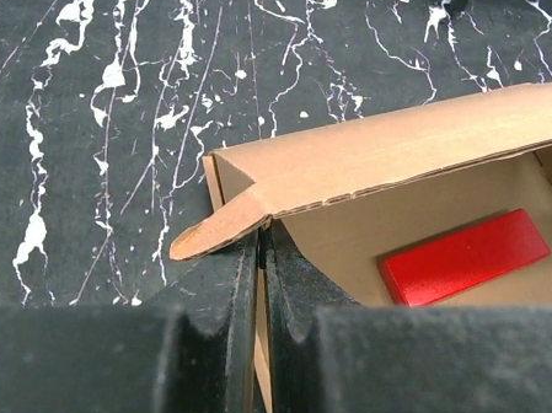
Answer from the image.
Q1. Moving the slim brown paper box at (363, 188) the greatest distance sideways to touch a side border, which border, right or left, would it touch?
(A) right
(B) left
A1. B

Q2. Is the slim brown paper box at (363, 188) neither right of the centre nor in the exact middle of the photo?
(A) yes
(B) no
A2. B

